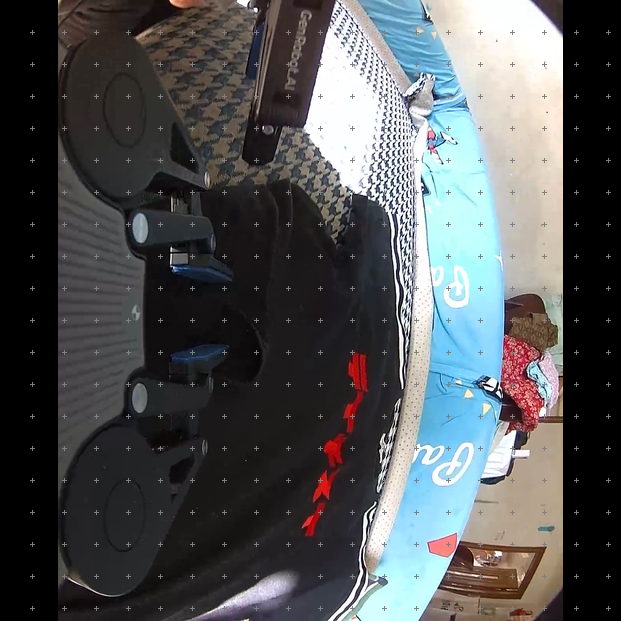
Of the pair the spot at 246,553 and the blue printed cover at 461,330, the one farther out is the blue printed cover at 461,330.
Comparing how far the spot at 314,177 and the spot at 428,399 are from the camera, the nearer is the spot at 314,177.
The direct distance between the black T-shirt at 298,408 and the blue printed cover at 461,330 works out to 359 millimetres.
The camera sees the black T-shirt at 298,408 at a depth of 236 millimetres.
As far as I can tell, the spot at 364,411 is 317 millimetres from the camera.
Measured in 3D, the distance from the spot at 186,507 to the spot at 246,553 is 90 millimetres.
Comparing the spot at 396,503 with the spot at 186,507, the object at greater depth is the spot at 396,503.
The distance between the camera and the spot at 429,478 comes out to 393 millimetres.
